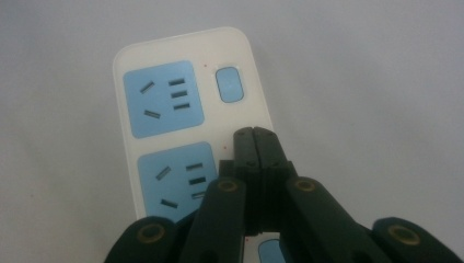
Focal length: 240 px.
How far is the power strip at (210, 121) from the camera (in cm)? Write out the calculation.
True span ≈ 6.9 cm
Opposite edges: (124, 138), (267, 111)
Span in the image = sqrt((267 - 124)^2 + (138 - 111)^2) = 146 px
Depth = focal length * true span / span in the image = 240 * 6.9 / 146 = 11.3 cm
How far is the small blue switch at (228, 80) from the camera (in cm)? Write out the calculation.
True span ≈ 1.7 cm
Opposite edges: (225, 68), (233, 101)
Span in the image = sqrt((233 - 225)^2 + (101 - 68)^2) = 34 px
Depth = focal length * true span / span in the image = 240 * 1.7 / 34 = 12.0 cm
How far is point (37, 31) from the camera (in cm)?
14.8
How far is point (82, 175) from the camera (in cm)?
13.5
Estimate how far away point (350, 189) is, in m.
0.14
